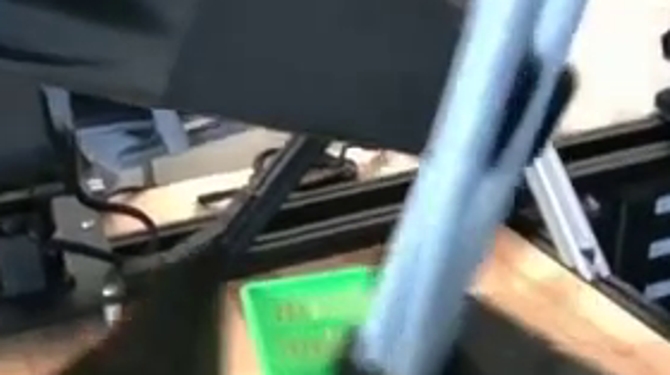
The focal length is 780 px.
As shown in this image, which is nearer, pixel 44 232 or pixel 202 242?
pixel 44 232

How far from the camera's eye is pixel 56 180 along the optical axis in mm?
493

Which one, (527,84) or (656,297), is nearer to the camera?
(527,84)

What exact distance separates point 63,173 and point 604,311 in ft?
1.202

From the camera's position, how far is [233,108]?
3.76 inches

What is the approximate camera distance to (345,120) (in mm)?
98

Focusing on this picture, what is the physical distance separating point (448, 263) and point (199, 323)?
0.026 metres

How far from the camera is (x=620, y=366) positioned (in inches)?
18.88

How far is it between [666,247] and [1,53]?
730 millimetres

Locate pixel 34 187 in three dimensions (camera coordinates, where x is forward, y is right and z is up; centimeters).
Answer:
(49.1, -19.8, 0.0)

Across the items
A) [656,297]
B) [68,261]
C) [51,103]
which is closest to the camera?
[51,103]

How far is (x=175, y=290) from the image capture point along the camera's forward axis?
9.0 centimetres

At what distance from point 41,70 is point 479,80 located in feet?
0.189

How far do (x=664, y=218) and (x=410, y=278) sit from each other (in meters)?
0.710

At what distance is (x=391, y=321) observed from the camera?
0.264ft

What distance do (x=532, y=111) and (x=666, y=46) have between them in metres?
0.753

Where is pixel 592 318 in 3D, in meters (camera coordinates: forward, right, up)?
(0.530, 0.164, -0.085)

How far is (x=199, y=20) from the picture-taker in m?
0.092

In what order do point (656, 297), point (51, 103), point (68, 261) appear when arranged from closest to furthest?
point (51, 103) < point (68, 261) < point (656, 297)

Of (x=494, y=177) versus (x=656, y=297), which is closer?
(x=494, y=177)

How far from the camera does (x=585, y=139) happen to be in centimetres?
76.3

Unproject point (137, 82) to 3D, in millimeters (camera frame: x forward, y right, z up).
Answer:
(95, -25, 13)

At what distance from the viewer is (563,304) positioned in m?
0.547
